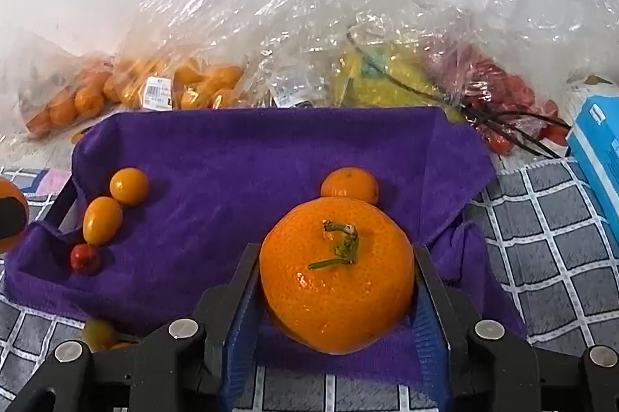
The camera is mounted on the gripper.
**Question:** For a two-finger grasp, how wide is the orange fruit at [334, 306], in cm? Reply in plain English.
**Answer:** The orange fruit at [334, 306] has a width of 4 cm.

**Question:** What's the depth of the orange fruit at [334, 306] in this frame, in cm? Reply in plain English.
**Answer:** From where the picture was taken, the orange fruit at [334, 306] is about 9 cm away.

**Question:** Please give distance of the orange fruit at [334, 306] from the small red fruit at [86, 260]. I need it in cm. Reply in plain English.
**Answer:** From the orange fruit at [334, 306] to the small red fruit at [86, 260] it is 25 cm.

